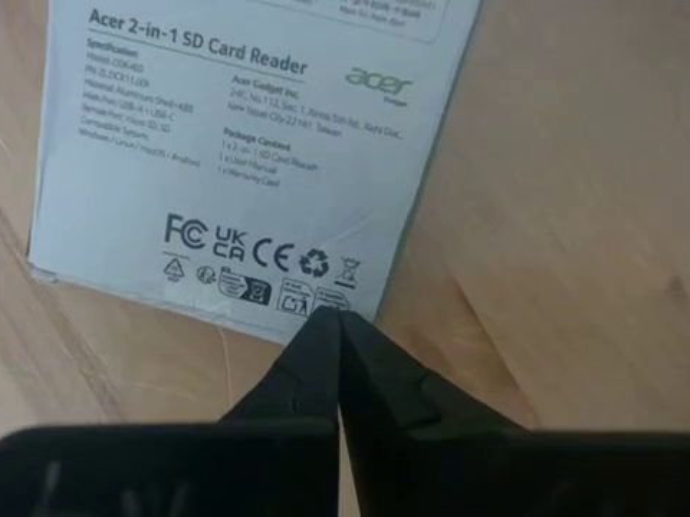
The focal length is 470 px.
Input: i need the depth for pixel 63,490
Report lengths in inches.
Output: 1.3 in
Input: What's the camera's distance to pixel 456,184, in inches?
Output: 4.5 in
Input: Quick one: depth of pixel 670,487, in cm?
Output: 4.2 cm
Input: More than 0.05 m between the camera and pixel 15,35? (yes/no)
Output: yes
